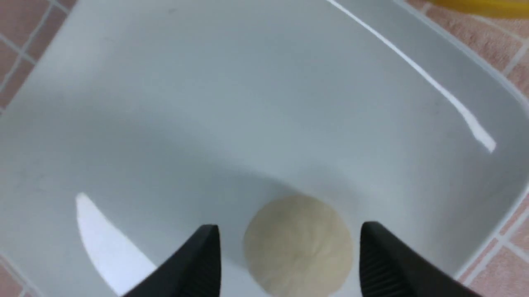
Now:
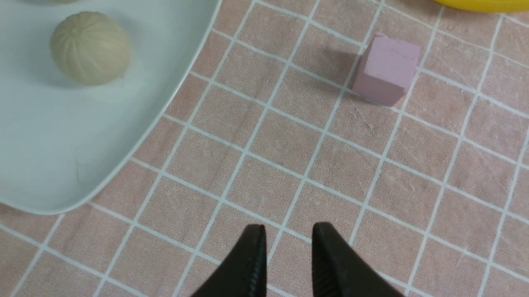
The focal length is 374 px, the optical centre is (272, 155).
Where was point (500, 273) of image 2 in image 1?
out of view
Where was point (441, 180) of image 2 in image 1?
out of view
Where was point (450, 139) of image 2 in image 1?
out of view
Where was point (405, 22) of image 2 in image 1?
out of view
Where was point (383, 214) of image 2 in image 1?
out of view
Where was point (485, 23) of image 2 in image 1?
out of view
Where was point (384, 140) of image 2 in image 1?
out of view
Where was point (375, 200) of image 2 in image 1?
out of view
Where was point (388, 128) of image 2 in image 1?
out of view
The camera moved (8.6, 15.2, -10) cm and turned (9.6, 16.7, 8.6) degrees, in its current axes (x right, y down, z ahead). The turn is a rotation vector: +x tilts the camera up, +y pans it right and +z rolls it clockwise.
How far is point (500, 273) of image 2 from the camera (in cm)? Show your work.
Same point in image 1: out of view, so can't triangulate
Estimated depth ≈ 27.2 cm
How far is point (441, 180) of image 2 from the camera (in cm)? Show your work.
Same point in image 1: out of view, so can't triangulate
Estimated depth ≈ 28.6 cm
